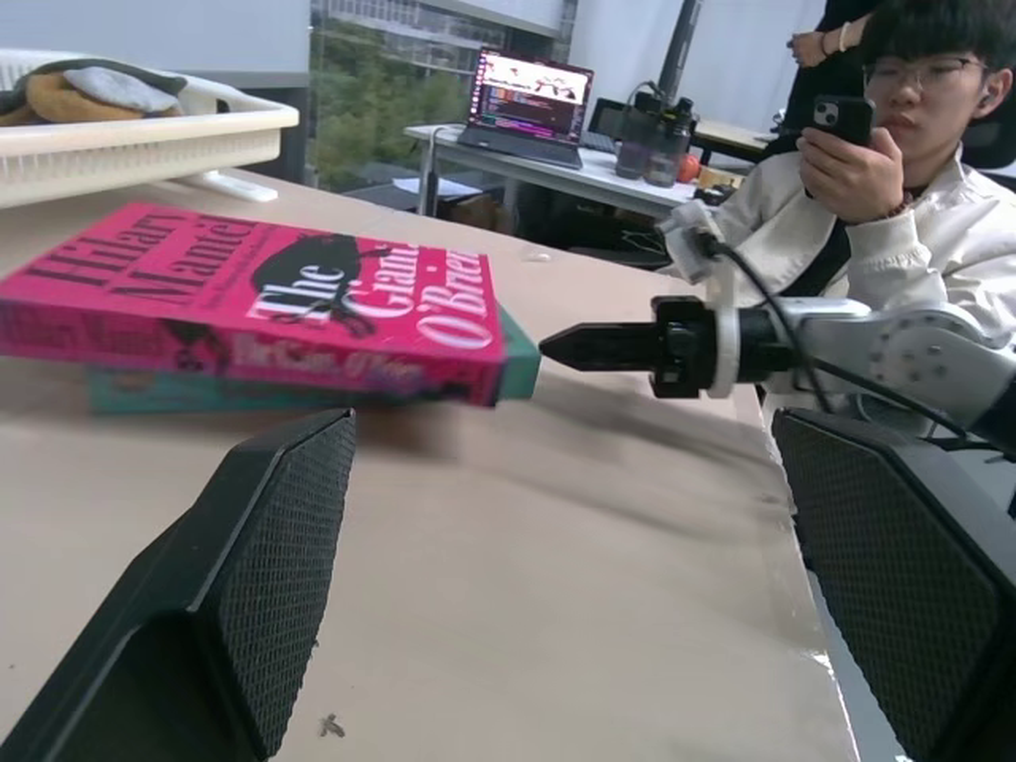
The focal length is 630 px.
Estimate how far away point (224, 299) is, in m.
0.303
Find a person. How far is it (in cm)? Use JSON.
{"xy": [889, 177], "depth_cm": 77.4}
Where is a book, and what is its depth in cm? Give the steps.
Location: (254, 304)
Edges: (14, 273), (497, 324)
Apparent size = √((497 - 14)² + (324 - 273)²) = 486 px
Physical size ≈ 22.9 cm
Distance from the camera = focal length · physical size / apparent size = 630 · 22.9 / 486 = 29.7 cm
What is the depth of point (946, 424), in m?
0.333
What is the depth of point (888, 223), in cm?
79.2
